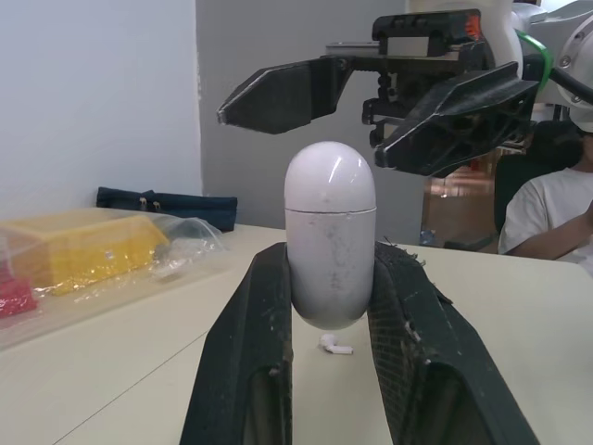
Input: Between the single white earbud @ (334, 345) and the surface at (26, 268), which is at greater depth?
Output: the surface at (26, 268)
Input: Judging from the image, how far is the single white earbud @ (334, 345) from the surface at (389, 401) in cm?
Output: ~22.4 centimeters
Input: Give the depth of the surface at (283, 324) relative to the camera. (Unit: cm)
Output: The depth is 6.4 centimeters.
